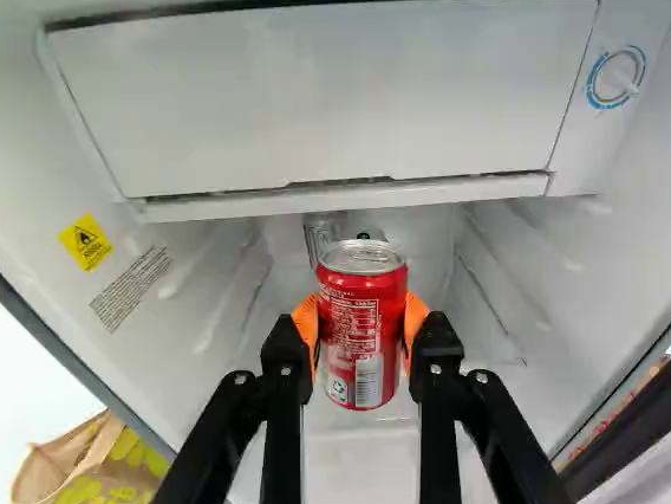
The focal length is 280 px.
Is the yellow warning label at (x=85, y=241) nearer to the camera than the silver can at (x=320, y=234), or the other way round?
the yellow warning label
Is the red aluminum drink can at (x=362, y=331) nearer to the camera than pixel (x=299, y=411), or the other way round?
pixel (x=299, y=411)
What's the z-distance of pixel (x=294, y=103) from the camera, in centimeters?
about 18.5 centimeters
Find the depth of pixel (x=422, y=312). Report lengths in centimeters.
about 16.4 centimeters
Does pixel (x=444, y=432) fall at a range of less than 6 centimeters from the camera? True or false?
false
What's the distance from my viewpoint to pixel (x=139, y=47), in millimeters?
about 169 millimeters
